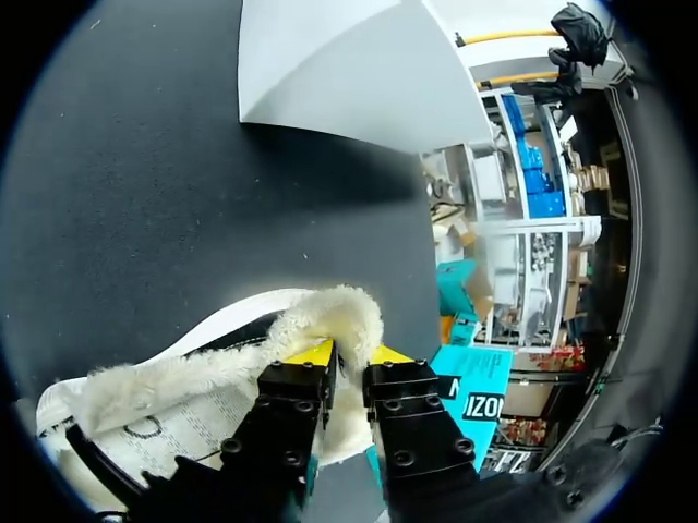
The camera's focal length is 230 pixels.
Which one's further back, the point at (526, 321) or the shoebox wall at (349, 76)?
The point at (526, 321) is more distant.
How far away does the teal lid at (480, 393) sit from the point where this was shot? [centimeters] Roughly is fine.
27 centimeters.
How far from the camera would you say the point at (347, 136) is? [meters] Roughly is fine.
I'd say 0.22 meters.
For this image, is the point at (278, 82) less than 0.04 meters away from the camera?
No.
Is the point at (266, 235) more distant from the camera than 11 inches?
No.
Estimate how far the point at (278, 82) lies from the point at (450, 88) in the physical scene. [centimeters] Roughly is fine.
Roughly 12 centimeters.
